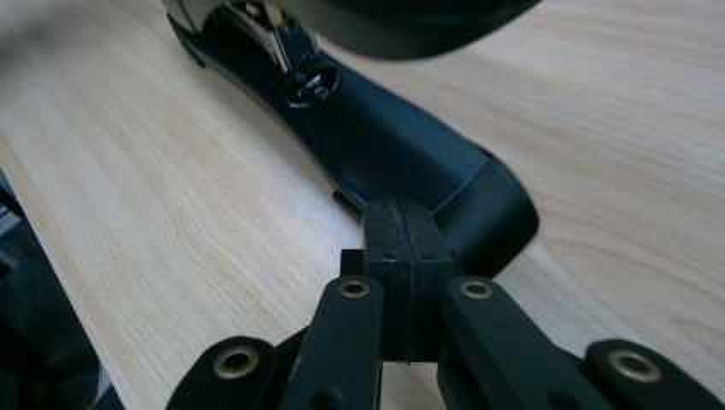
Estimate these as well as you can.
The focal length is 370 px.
Measured from the camera, the stapler at x=385, y=135 is 14.4cm away.
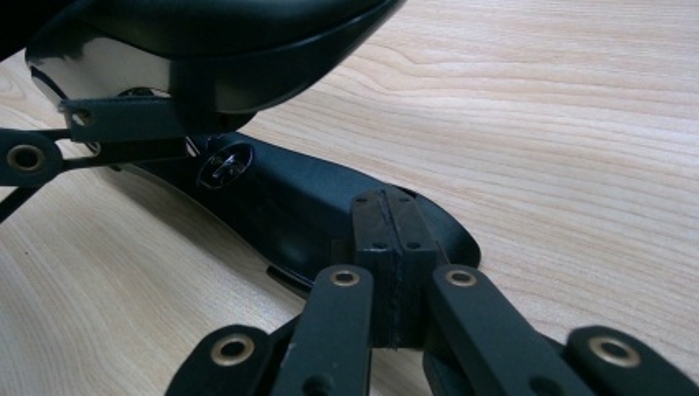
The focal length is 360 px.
Measured from the camera, point x=412, y=84 is 18.8cm away.
